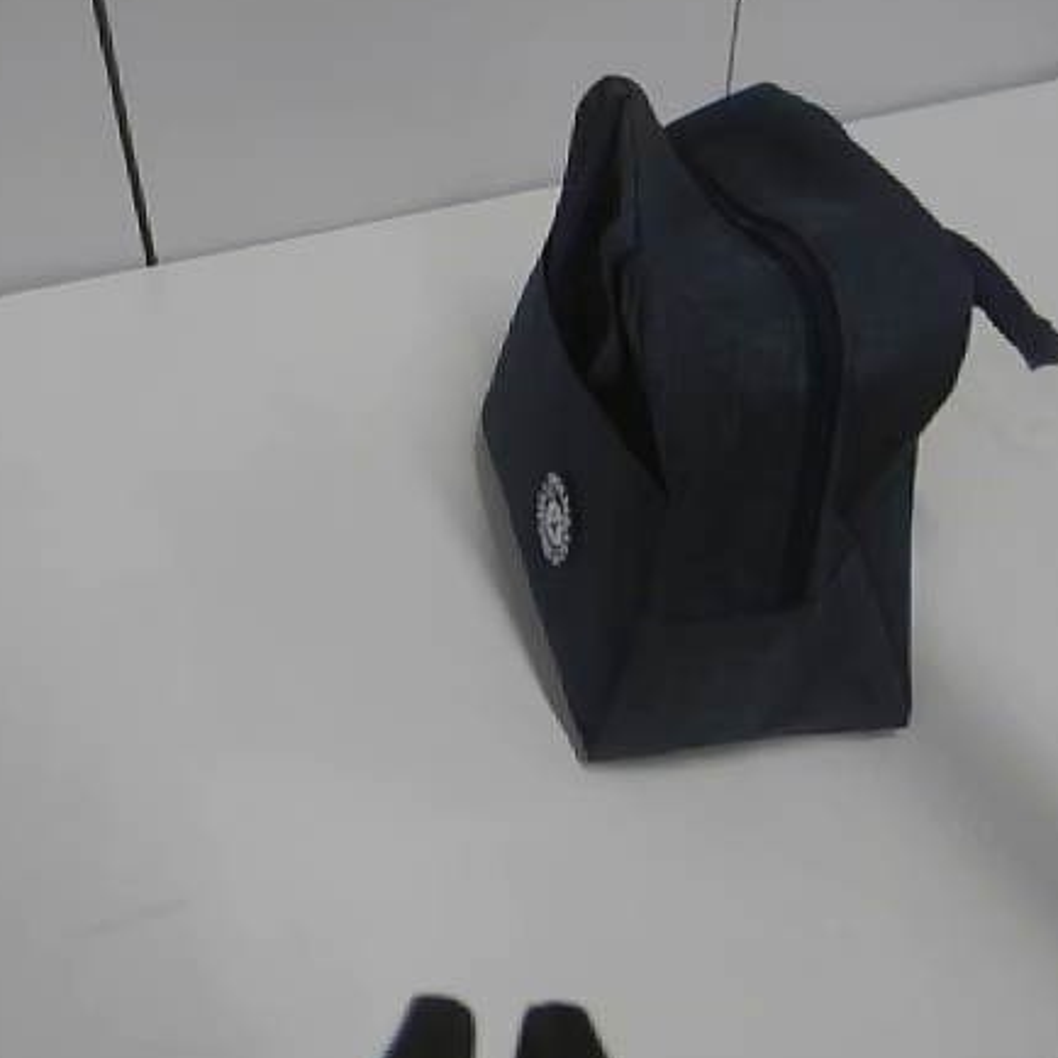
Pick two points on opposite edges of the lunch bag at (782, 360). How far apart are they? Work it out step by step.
Physical span ≈ 20.3 cm
Opposite edges: (656, 756), (853, 141)
Apparent span = √((853 − 656)² + (756 − 141)²) = 646 px
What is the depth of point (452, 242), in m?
0.644
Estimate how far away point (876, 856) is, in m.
0.372
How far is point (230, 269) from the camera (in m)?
0.634
